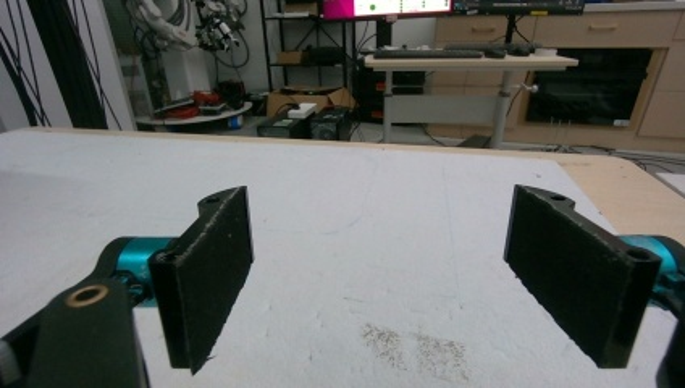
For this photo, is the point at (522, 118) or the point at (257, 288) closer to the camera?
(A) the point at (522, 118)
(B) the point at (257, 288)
B
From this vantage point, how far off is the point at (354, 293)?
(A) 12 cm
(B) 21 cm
B
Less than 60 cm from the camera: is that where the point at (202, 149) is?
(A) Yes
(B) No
A
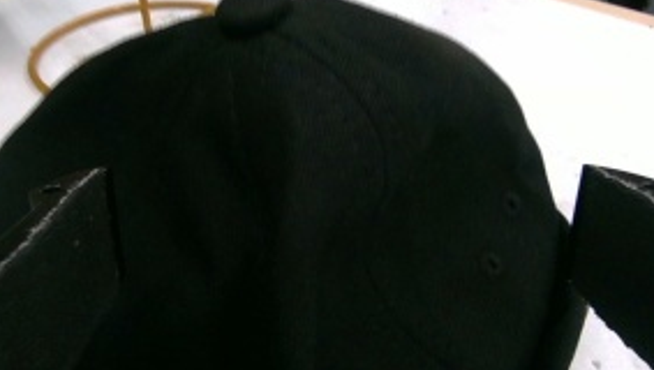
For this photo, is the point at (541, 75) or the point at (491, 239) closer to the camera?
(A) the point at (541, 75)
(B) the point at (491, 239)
B
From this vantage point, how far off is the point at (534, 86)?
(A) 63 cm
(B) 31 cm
B
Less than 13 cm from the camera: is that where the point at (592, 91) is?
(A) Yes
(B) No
B
